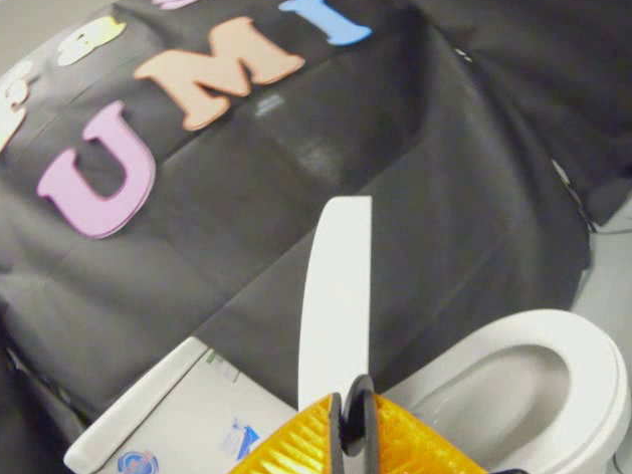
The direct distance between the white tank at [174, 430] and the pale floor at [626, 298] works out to 39.1 inches.
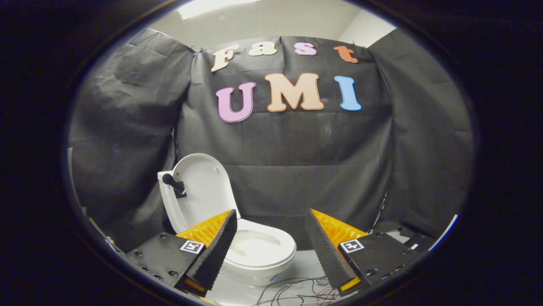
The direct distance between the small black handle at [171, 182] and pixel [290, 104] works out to 29.3 inches.
